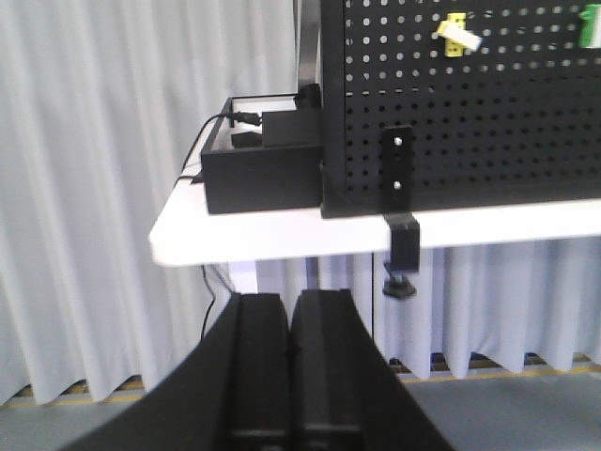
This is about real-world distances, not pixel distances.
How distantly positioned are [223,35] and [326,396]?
3.722 feet

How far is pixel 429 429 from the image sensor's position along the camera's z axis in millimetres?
69

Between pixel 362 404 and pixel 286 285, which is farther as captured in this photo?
pixel 286 285

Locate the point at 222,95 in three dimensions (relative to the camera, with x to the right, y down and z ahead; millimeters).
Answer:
(-170, -276, 1176)

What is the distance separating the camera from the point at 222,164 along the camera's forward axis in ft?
1.637

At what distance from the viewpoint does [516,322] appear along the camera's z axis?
137.1 centimetres

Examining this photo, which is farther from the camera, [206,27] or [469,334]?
[469,334]

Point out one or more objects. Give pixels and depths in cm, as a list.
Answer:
- curtain (95, 141): 116.2 cm

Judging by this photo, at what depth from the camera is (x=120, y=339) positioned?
4.675ft

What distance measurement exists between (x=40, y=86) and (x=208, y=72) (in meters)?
0.403

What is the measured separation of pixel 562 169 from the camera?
1.589 feet

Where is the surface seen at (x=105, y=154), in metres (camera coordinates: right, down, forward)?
(-0.456, -0.124, 1.157)

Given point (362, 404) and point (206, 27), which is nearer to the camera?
point (362, 404)

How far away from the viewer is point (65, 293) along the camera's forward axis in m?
1.309

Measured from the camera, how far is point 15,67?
3.567 ft

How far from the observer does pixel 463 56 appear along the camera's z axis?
1.442 ft

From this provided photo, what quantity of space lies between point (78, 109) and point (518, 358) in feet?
4.704

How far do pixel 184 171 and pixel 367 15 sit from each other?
36.3cm
